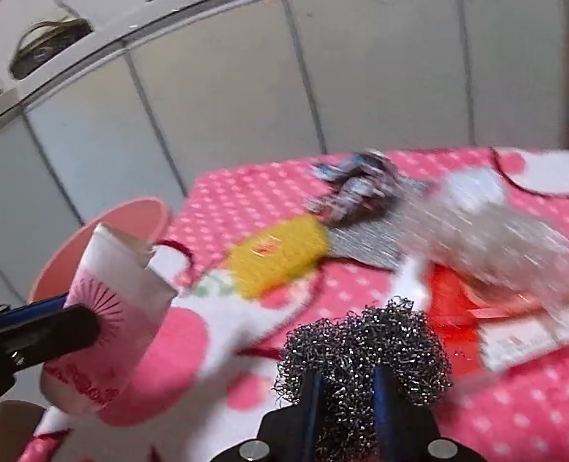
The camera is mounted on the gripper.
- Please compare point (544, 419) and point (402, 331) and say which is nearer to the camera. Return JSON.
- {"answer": "point (402, 331)"}
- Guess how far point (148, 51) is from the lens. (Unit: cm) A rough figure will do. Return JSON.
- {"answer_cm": 80}
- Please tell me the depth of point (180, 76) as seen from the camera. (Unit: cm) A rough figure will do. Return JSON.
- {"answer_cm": 84}
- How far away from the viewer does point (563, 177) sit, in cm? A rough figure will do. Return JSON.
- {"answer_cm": 28}
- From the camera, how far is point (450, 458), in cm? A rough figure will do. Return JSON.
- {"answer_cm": 6}
